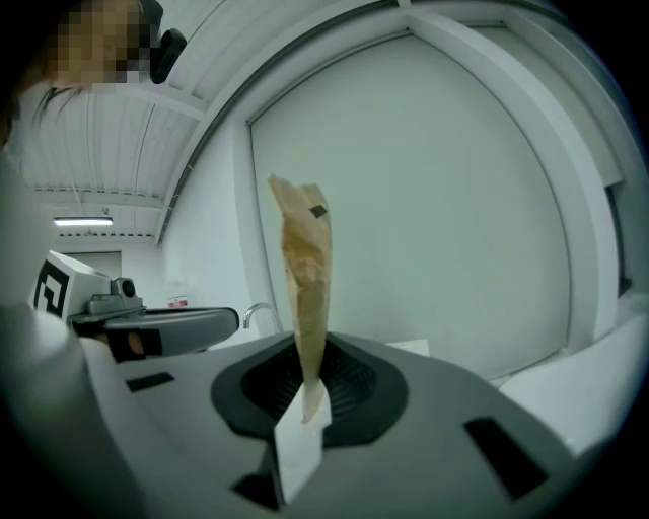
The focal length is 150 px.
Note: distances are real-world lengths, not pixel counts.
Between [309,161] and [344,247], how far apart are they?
1.619ft

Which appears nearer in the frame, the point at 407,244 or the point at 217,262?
the point at 407,244

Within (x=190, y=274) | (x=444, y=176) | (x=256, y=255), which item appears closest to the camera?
(x=444, y=176)

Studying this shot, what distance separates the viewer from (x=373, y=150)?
1.843 feet

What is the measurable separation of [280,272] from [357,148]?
0.732 metres

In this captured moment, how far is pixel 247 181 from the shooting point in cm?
89.8

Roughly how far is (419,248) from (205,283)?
145.0 centimetres

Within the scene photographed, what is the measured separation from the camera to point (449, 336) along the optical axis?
44.2 centimetres

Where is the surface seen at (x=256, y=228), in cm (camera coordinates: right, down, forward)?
(-40.3, -18.6, 88.0)

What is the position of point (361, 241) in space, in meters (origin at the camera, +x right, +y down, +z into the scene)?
(0.160, -0.070, 0.606)

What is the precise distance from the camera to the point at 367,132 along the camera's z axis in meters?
0.567

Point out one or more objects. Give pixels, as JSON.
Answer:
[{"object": "packet", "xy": [305, 275]}]

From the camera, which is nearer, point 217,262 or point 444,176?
point 444,176

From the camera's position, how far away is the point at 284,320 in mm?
822

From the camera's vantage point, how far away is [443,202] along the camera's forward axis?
1.474 ft

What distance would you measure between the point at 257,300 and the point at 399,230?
758 mm

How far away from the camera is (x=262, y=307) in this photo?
52.3 cm

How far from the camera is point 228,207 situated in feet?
2.721
